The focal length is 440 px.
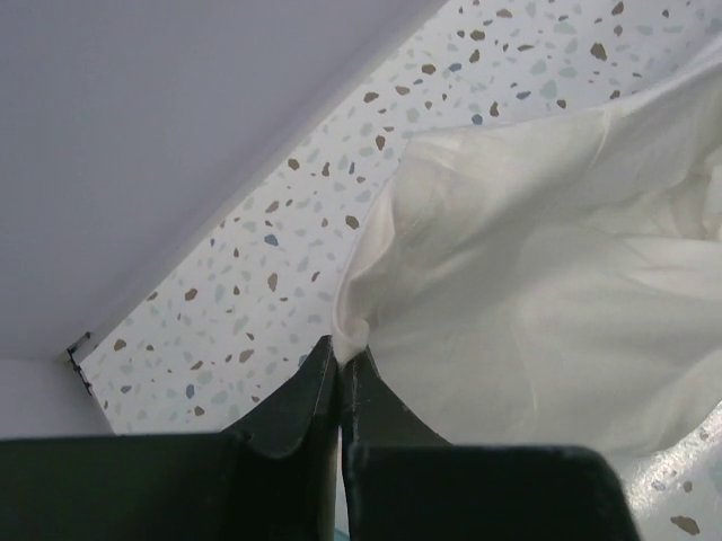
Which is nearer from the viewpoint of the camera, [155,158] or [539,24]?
[155,158]

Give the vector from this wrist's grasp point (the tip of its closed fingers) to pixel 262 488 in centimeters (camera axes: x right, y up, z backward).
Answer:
(-0.3, 0.2, 10.3)

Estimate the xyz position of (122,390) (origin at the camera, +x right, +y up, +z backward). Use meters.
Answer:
(-0.303, -0.143, -0.537)

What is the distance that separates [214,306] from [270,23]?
0.32m

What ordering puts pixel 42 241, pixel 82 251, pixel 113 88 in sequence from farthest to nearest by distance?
pixel 82 251, pixel 42 241, pixel 113 88

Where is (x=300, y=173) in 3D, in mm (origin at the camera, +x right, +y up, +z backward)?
(-85, 127, -550)

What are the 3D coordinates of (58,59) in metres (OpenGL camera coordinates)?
(-0.254, 0.176, -0.355)

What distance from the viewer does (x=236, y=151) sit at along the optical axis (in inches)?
21.28

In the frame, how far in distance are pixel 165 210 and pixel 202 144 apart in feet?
0.31

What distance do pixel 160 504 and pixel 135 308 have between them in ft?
2.00

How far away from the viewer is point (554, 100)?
18.85 inches

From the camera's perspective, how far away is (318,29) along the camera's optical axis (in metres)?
0.50

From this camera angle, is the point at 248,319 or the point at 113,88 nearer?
the point at 113,88

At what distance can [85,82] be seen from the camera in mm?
380

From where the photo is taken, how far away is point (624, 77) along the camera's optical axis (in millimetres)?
463

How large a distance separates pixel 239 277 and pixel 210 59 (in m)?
0.24

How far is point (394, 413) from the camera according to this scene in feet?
0.28

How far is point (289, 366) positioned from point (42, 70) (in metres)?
0.35

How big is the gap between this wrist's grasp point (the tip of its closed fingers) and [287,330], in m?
0.36

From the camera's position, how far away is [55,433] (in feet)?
1.65

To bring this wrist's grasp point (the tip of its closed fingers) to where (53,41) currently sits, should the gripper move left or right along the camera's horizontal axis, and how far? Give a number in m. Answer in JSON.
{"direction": "left", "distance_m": 0.242}

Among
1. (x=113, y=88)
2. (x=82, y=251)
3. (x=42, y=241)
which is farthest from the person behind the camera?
(x=82, y=251)

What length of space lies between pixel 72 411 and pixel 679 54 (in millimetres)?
807

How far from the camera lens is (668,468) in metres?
0.36

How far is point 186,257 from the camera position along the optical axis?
0.57 metres

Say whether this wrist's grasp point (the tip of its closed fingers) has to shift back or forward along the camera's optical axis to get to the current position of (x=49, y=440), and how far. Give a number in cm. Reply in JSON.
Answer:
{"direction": "back", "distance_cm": 11.5}

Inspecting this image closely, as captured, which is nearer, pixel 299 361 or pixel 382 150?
pixel 299 361
